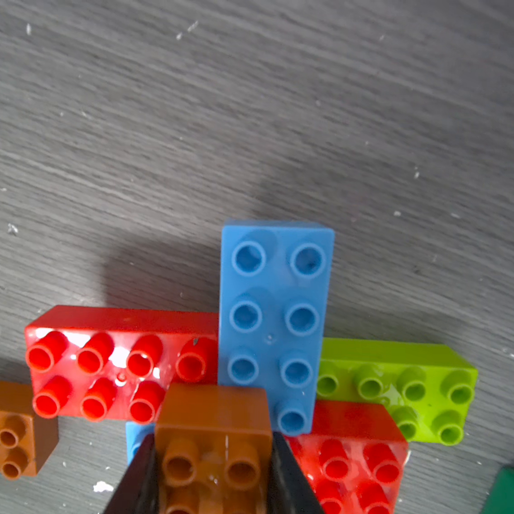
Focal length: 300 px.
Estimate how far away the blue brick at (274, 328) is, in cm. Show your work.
True span ≈ 3.0 cm
Edge pixels: (218, 326), (323, 330)
Apparent span = √((323 - 218)² + (330 - 326)²) = 105 px
Depth = focal length · true span / apparent span = 300 · 3.0 / 105 = 8.6 cm
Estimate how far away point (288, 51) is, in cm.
9.8
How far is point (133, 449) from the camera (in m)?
0.11
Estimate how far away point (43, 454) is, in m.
0.14
